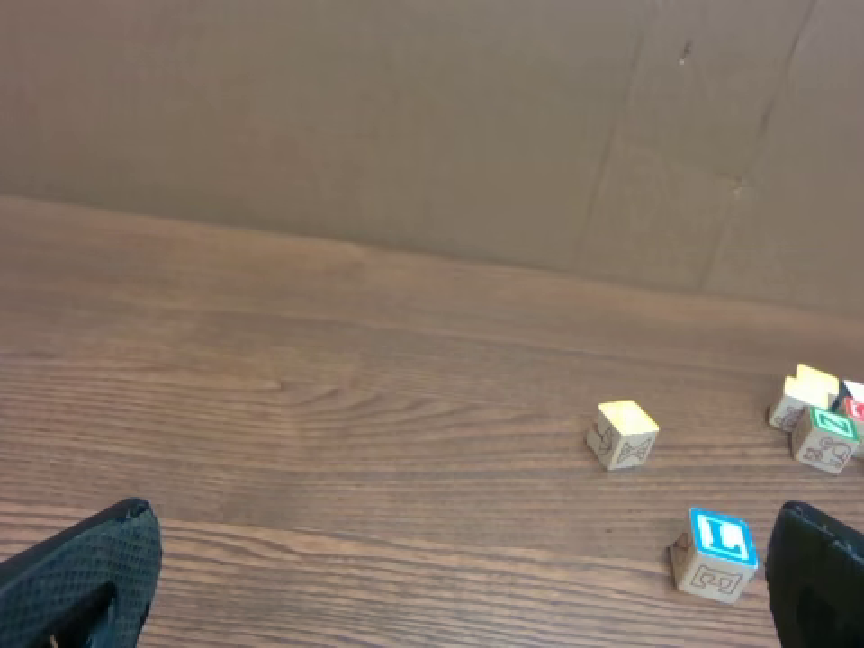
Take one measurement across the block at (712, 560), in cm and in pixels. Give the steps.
Physical size ≈ 4.3 cm
Edge pixels: (703, 597), (725, 515)
Size in the image = √((725 - 703)² + (597 - 515)²) = 85 px
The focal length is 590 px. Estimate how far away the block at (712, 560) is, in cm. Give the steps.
Depth = focal length · physical size / size in the image = 590 · 4.3 / 85 = 29.8 cm
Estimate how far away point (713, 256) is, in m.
0.618
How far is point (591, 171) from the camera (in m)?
0.571
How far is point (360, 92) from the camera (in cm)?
53.3
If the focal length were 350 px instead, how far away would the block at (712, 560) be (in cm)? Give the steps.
Depth = focal length · physical size / size in the image = 350 · 4.3 / 85 = 17.7 cm
